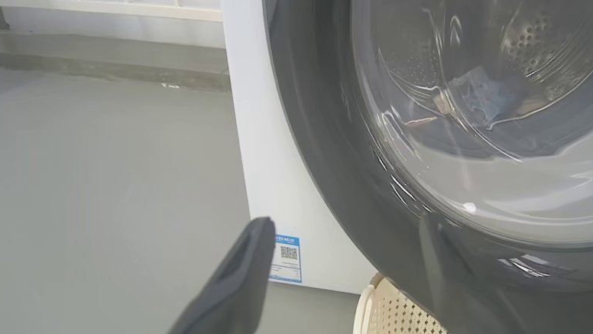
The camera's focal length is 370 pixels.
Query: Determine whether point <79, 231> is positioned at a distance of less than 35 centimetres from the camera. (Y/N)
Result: N
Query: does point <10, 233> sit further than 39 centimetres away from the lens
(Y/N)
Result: Y
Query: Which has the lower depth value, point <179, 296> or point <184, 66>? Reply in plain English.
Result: Point <179, 296>, by the look of it.
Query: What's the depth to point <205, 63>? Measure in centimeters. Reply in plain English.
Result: About 120.2 centimetres from the camera.
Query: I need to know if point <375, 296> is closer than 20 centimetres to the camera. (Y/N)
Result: N
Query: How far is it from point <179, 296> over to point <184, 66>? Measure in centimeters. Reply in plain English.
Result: Approximately 76.5 centimetres.
